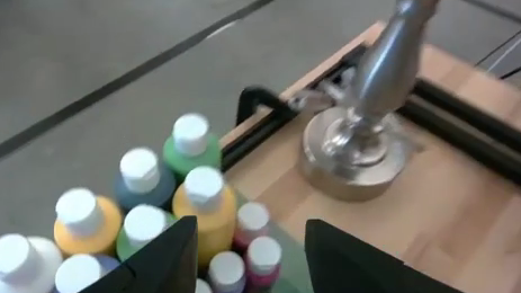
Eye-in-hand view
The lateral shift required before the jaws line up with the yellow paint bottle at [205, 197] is 2.1 centimetres left.
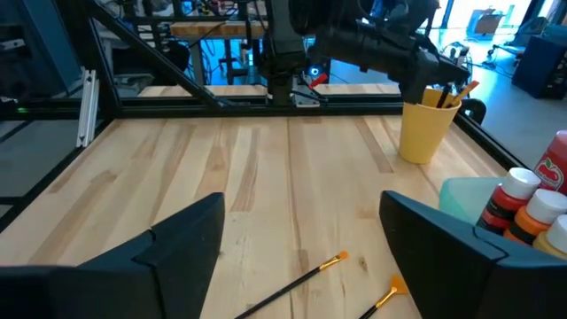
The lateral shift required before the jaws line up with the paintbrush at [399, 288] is 11.2 centimetres right.
